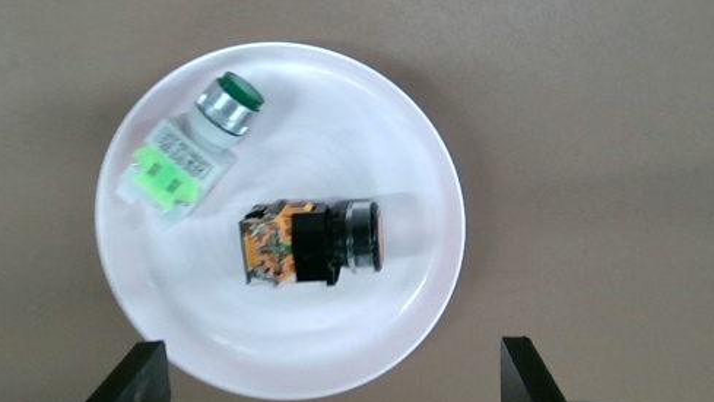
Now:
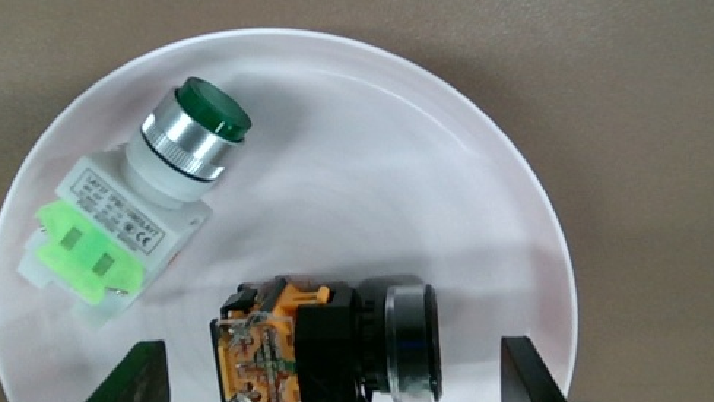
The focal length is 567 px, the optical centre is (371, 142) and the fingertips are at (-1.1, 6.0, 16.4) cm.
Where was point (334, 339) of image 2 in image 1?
[315, 231]
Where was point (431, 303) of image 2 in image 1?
[374, 212]
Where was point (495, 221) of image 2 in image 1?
[418, 168]
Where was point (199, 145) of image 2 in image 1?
[233, 112]
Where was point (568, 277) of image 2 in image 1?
[461, 207]
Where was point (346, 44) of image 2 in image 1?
[323, 52]
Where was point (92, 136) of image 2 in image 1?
[164, 108]
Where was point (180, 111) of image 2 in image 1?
[222, 92]
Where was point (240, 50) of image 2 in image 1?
[257, 55]
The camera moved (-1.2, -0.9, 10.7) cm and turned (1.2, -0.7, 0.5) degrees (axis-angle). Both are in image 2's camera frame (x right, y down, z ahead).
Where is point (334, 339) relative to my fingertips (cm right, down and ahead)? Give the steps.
Same point in image 1: (315, 231)
Lens distortion: small
Without the rotation = (315, 231) rotated by (-1.2, 0.7, -0.5) degrees = (323, 244)
Parallax in y = 244 − 339 = -95 px
Pixels from centre = 244 − 142 = 102 px
Depth = (focal length × move down − pixels from centre × move ahead) ÷ parallax = (567 × (-0.9) − 102 × 10.7) ÷ (-95) = (-510.3 − 1091.4) ÷ (-95) = -1601.7 ÷ (-95) = 16.9 cm
Right of the camera = (x − centre x) × depth ÷ focal length = (334 − 371) × 16.9 ÷ 567 = -1.1 cm
Down from the camera = (y − centre y) × depth ÷ focal length = (339 − 142) × 16.9 ÷ 567 = 5.9 cm
Offset = (right, down, depth) − fingertips = (-1.1, 5.9, 16.9) − (-1.1, 6.0, 16.4) = (0.0, -0.1, 0.5) cm
Would the fingertips close on that exact spot? yes
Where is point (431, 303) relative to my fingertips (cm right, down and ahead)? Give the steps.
Same point in image 1: (374, 212)
Lens distortion: small
Without the rotation = (374, 212) rotated by (-1.2, 0.7, -0.5) degrees = (382, 224)
Parallax in y = 224 − 303 = -79 px
Pixels from centre = 224 − 142 = 82 px
Depth = (focal length × move down − pixels from centre × move ahead) ÷ parallax = (567 × (-0.9) − 82 × 10.7) ÷ (-79) = (-510.3 − 877.4) ÷ (-79) = -1387.7 ÷ (-79) = 17.6 cm
Right of the camera = (x − centre x) × depth ÷ focal length = (431 − 371) × 17.6 ÷ 567 = 1.9 cm
Down from the camera = (y − centre y) × depth ÷ focal length = (303 − 142) × 17.6 ÷ 567 = 5.0 cm
Offset = (right, down, depth) − fingertips = (1.9, 5.0, 17.6) − (-1.1, 6.0, 16.4) = (3.0, -1.0, 1.2) cm
Would the fingertips close on that exact spot? maybe
